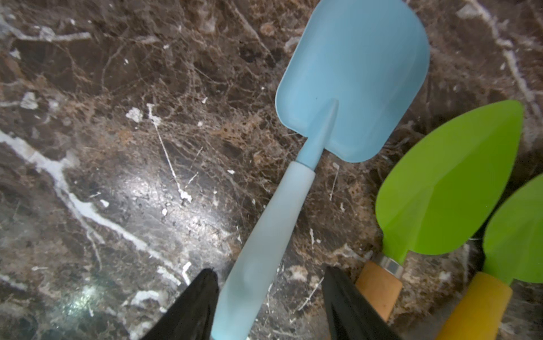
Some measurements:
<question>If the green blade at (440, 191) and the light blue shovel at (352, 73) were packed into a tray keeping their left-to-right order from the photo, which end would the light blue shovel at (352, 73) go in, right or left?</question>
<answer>left</answer>
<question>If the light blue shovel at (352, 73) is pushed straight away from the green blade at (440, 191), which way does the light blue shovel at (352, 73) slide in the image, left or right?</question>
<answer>left</answer>
